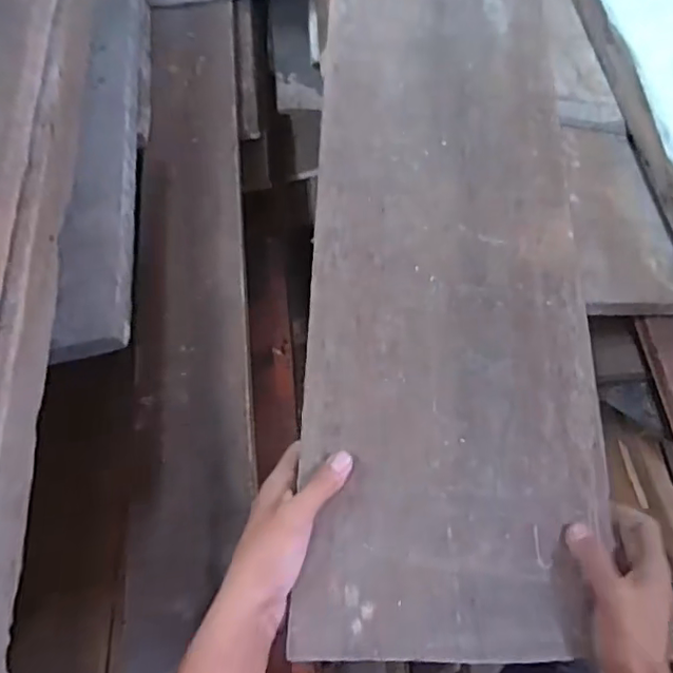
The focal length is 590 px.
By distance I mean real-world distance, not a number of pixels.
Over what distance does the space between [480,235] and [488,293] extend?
0.220 ft

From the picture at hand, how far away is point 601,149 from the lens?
76.0 cm

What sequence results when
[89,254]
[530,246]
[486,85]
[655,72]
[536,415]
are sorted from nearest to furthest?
1. [536,415]
2. [530,246]
3. [486,85]
4. [89,254]
5. [655,72]

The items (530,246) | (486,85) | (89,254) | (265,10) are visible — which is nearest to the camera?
(530,246)

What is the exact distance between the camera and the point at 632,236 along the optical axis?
27.53 inches

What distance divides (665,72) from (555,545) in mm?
770

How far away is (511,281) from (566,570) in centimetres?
28.2

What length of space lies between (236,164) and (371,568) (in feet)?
1.958

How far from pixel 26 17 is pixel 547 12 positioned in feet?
2.272

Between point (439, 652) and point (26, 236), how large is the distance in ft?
1.709

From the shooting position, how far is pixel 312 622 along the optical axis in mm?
465

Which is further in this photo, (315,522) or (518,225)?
(518,225)

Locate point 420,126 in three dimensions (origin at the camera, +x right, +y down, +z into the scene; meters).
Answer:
(0.100, -0.241, 0.657)

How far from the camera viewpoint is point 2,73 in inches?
26.69

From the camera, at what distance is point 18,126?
0.654 m

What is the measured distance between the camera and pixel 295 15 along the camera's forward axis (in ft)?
3.527

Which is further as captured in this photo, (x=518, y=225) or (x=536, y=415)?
(x=518, y=225)

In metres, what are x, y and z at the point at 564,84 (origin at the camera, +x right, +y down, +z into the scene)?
(0.320, -0.351, 0.762)

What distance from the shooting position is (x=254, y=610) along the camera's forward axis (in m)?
0.459

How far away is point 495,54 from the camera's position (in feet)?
2.348

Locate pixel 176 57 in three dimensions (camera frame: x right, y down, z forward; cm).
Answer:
(-24.1, -44.6, 98.3)

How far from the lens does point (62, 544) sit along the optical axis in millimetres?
946

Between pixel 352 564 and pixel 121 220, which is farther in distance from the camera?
pixel 121 220
